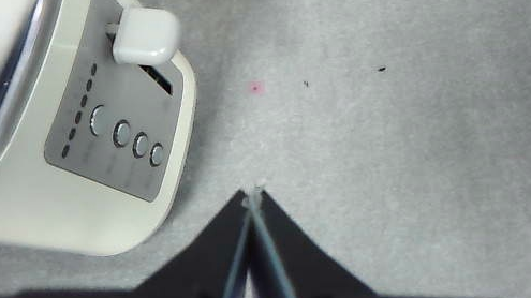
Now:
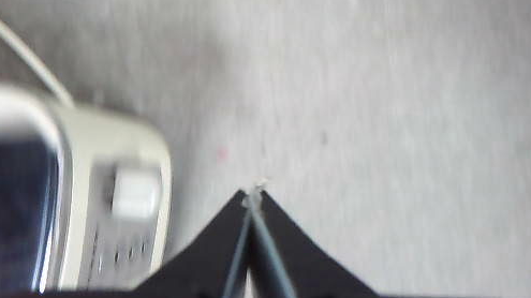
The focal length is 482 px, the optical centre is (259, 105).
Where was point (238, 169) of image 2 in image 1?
[275, 104]
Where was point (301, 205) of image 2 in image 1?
[353, 146]
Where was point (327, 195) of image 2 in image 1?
[386, 134]
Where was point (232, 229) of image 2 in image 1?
on the gripper
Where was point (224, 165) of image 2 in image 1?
[258, 100]
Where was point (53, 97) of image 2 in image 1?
hidden
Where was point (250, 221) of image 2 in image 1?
on the gripper
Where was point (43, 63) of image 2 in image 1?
out of view
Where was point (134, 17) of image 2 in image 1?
out of view
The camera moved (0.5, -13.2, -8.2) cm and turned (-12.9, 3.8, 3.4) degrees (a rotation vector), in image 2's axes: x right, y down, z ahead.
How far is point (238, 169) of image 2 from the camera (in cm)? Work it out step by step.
In image 1: (275, 104)
Lens distortion: small
Without the rotation = (275, 104) rotated by (12.9, -3.8, -3.4) degrees = (240, -6)
Shift in y = -6 - 169 = -175 px
Pixels from centre = -6 - 105 = -111 px
Depth = (focal length * move down - pixels from centre * move ahead) / shift = (482 * (-13.2) - (-111) * (-8.2)) / (-175) = (-6362.4 - 910.2) / (-175) = -7272.6 / (-175) = 41.6 cm
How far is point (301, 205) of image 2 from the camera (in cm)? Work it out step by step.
In image 1: (353, 146)
Lens distortion: small
Without the rotation = (353, 146) rotated by (12.9, -3.8, -3.4) degrees = (320, 32)
Shift in y = 32 - 205 = -173 px
Pixels from centre = 32 - 105 = -73 px
Depth = (focal length * move down - pixels from centre * move ahead) / shift = (482 * (-13.2) - (-73) * (-8.2)) / (-173) = (-6362.4 - 598.6) / (-173) = -6961 / (-173) = 40.2 cm
